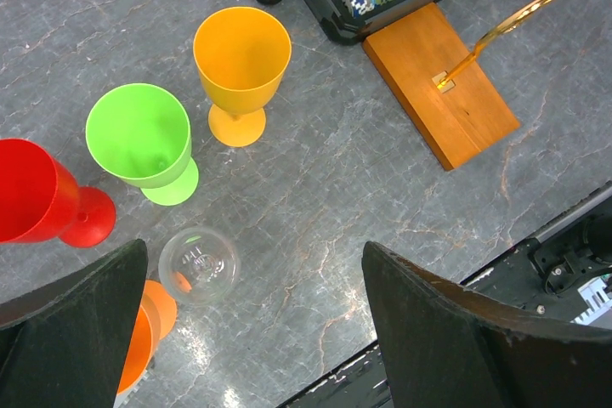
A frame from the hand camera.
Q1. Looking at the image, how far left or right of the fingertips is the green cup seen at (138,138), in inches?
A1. Left 4.8 inches.

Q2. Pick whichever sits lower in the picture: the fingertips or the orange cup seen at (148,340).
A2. The orange cup seen at (148,340).

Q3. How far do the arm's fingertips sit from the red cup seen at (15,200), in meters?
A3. 0.307 meters.

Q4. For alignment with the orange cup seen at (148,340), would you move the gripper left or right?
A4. Left.

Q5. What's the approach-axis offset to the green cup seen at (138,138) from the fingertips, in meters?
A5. 0.212 meters.

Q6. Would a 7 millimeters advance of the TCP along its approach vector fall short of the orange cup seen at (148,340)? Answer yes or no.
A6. Yes.

